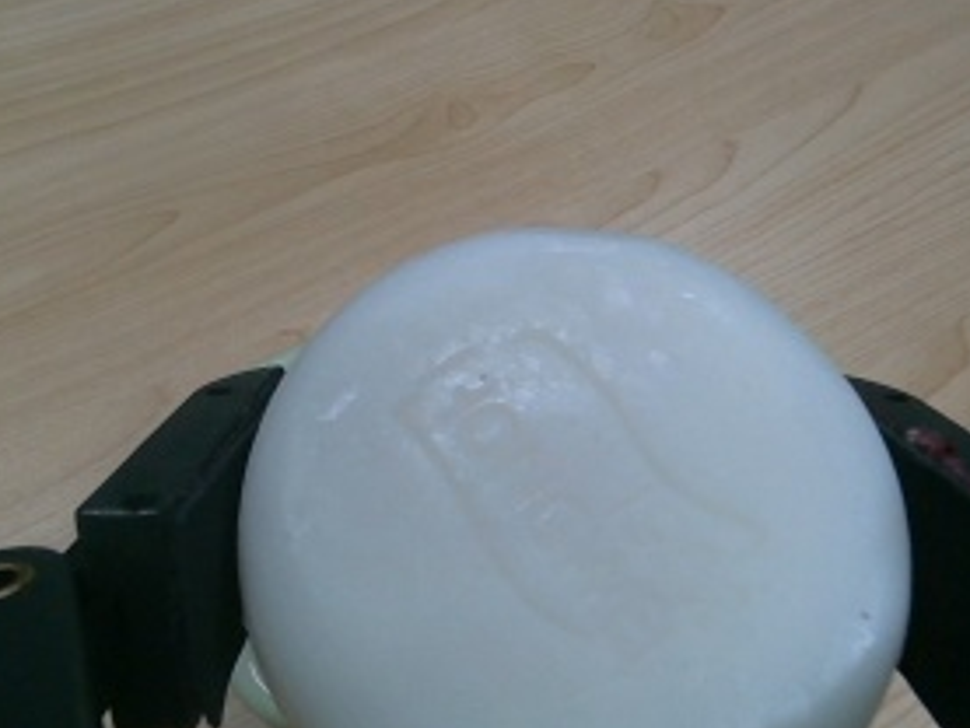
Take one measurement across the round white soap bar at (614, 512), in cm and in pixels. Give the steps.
Actual span ~ 6.3 cm
Endpoints: (243, 512), (901, 512)
Span in pixels = 901 - 243 = 658 px
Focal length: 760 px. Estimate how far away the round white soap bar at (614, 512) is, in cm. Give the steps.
Depth = focal length * actual span / span in pixels = 760 * 6.3 / 658 = 7.3 cm
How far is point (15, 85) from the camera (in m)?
0.271
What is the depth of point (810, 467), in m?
0.071
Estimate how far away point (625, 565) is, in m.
0.067
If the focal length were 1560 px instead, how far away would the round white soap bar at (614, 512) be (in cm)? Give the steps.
Depth = focal length * actual span / span in pixels = 1560 * 6.3 / 658 = 14.9 cm
